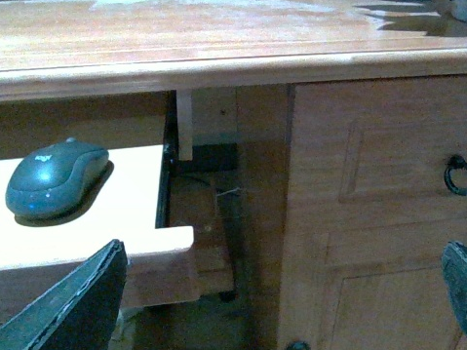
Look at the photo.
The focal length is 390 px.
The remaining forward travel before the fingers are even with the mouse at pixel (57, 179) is 15.4 cm.
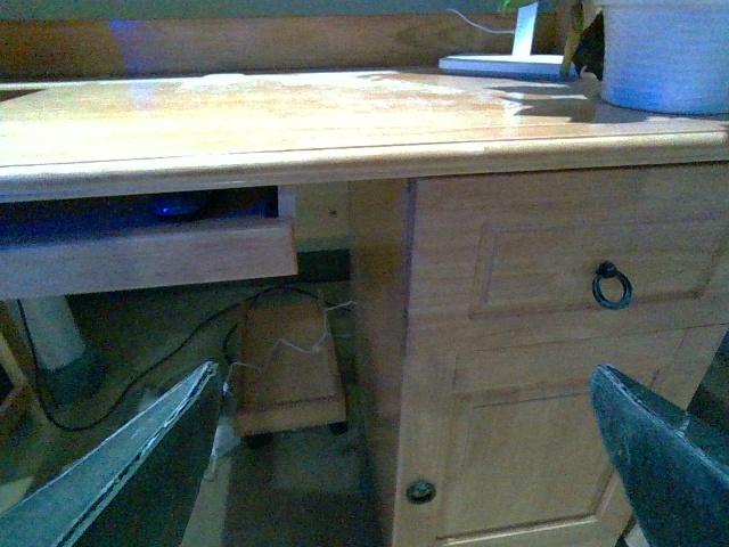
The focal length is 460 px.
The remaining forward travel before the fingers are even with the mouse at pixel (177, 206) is 26.5 cm.
